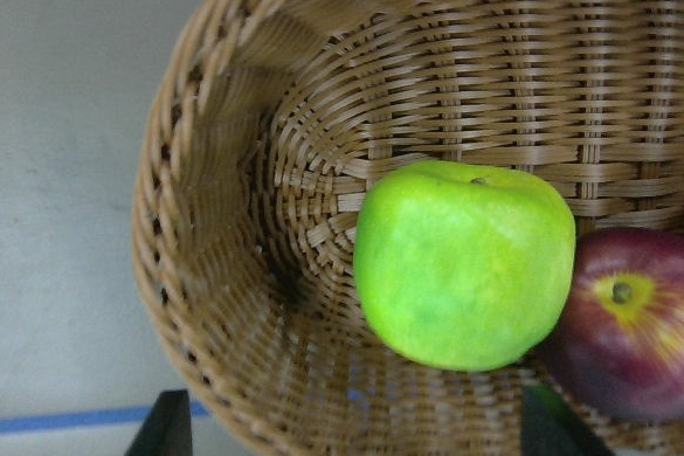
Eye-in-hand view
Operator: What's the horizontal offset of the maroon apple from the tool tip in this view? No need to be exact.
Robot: 10 centimeters right.
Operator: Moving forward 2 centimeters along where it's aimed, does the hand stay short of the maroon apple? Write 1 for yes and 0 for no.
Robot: 1
